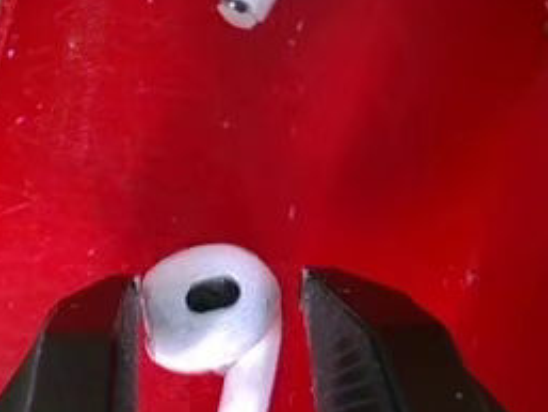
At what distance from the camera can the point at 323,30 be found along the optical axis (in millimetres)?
134

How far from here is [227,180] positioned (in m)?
0.134

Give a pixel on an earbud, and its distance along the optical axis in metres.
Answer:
(212, 321), 0.101 metres

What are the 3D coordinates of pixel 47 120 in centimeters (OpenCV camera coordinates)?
(-3.5, -1.3, 12.8)

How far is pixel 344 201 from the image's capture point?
139 mm

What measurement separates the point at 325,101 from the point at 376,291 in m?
0.054

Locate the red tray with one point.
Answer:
(468, 39)

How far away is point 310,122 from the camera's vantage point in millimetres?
136

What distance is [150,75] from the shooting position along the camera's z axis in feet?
0.427

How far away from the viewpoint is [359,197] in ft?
0.456

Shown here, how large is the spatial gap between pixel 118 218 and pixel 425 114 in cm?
5.2

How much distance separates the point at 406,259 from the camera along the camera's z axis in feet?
0.464

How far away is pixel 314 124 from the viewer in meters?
0.136

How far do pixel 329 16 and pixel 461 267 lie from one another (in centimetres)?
4.6

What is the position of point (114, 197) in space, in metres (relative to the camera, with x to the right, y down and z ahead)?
(-0.025, -0.001, 0.131)
